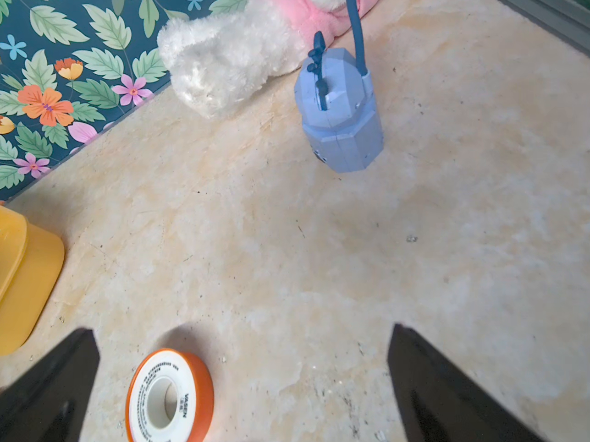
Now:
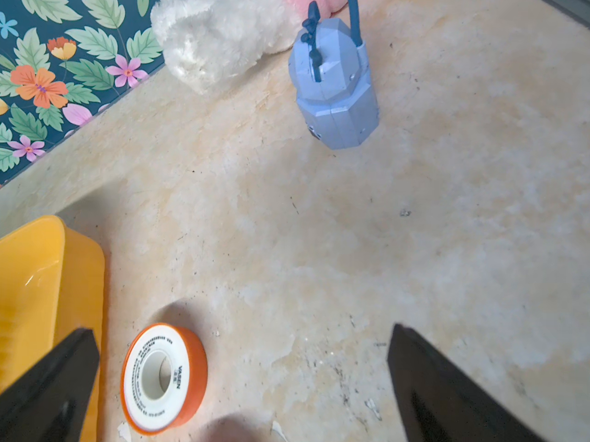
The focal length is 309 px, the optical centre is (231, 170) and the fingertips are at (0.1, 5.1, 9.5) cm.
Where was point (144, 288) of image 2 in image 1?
[149, 311]
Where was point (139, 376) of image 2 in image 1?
[145, 404]
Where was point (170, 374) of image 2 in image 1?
[176, 401]
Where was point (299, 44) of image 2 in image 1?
[305, 73]
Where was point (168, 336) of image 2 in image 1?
[174, 362]
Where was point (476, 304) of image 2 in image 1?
[485, 333]
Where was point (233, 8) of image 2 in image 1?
[239, 34]
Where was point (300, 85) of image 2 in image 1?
[306, 112]
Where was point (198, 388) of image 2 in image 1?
[204, 416]
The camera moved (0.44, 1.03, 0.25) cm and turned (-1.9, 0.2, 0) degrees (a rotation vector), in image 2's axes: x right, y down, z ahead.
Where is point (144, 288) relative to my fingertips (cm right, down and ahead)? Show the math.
Match in image 1: (149, 311)
Lens distortion: small, but non-square pixels can throw off triangulation
Estimated depth ≈ 31.7 cm
Right of the camera ≈ -9.0 cm
Down from the camera ≈ 11.4 cm
From the fingertips = (right, down, depth) − fingertips = (-9.0, 11.4, 31.7) − (0.1, 5.1, 9.5) = (-9.1, 6.3, 22.2) cm
Between the fingers? no
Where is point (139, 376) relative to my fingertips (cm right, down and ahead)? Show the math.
Match in image 1: (145, 404)
Lens distortion: small, but non-square pixels can throw off triangulation
Estimated depth ≈ 25.3 cm
Right of the camera ≈ -7.6 cm
Down from the camera ≈ 15.8 cm
From the fingertips = (right, down, depth) − fingertips = (-7.6, 15.8, 25.3) − (0.1, 5.1, 9.5) = (-7.7, 10.7, 15.8) cm
Between the fingers? no
